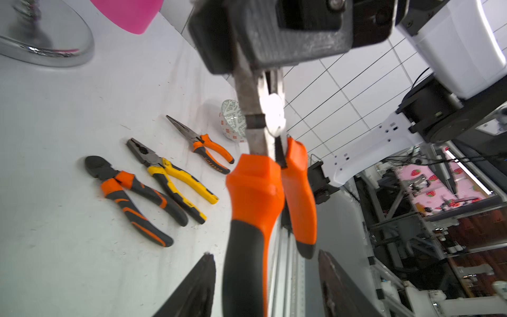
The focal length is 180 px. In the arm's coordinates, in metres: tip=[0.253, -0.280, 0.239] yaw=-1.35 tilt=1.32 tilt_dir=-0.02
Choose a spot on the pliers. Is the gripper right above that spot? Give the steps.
Pliers: pixel (161, 168)
Spot straight below the gripper: (138, 304)
Gap right in the image: about -0.042 m, ignoring height (the point only appears right of the landing spot because of the viewpoint)
Gap up in the image: about 0.163 m
Image right, in the arm's axes = (cos(yaw), sin(yaw)) = (cos(-1.35), sin(-1.35)) = (0.219, -0.976)
Image up, in the arm's axes = (-sin(yaw), cos(yaw)) = (0.976, 0.219)
Move = gap right * image right + gap up * image up = -0.042 * (0.219, -0.976) + 0.163 * (0.976, 0.219) = (0.150, 0.077) m
Goal = tip + move = (0.253, -0.280) + (0.150, 0.077) = (0.403, -0.203) m
Distance to move = sqrt(0.150^2 + 0.077^2) = 0.169 m
Lined up (within 0.02 m)? 0.169 >= 0.02, so no
